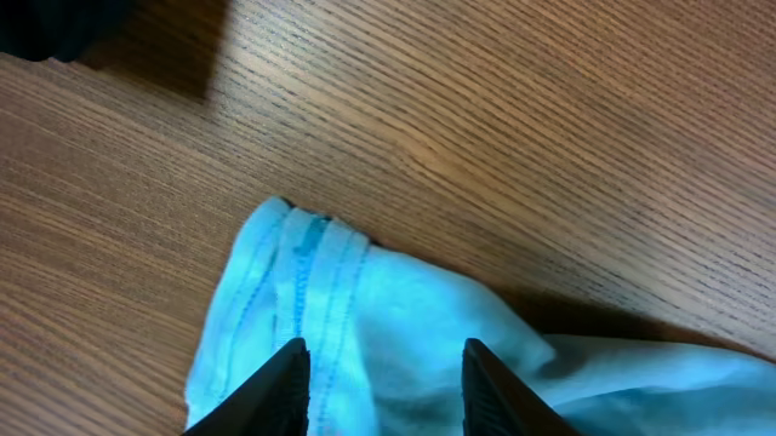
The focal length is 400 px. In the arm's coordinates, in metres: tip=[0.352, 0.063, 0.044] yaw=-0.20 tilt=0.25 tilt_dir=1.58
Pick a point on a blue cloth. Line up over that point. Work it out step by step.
Blue cloth: pixel (383, 310)
Where the gripper would land: (393, 284)
Offset right in the picture ~ -0.004 m
Offset up in the picture ~ -0.010 m
Picture right, in the arm's axes = (cos(yaw), sin(yaw)) = (cos(-0.20), sin(-0.20)) = (0.980, -0.199)
Picture up, in the arm's axes = (-sin(yaw), cos(yaw)) = (0.199, 0.980)
Move = offset right * picture right + offset up * picture up = -0.004 * (0.980, -0.199) + (-0.010) * (0.199, 0.980) = (-0.006, -0.009) m
Goal = tip + move = (0.352, 0.063) + (-0.006, -0.009) = (0.346, 0.054) m
Distance to move = sqrt((-0.006)**2 + (-0.009)**2) = 0.011 m
Lined up before moving (within 0.02 m)? 0.011 < 0.02, so yes
